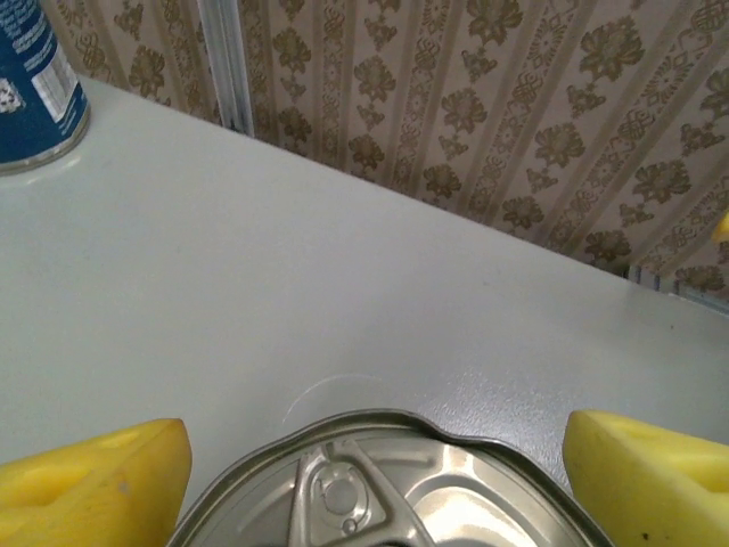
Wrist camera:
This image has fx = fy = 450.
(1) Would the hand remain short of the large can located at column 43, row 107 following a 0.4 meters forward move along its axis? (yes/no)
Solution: no
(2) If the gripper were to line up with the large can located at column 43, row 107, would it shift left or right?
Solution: left
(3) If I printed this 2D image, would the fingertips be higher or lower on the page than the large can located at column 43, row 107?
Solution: lower
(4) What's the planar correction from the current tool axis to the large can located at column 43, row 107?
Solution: left by 0.169 meters, then up by 0.050 meters
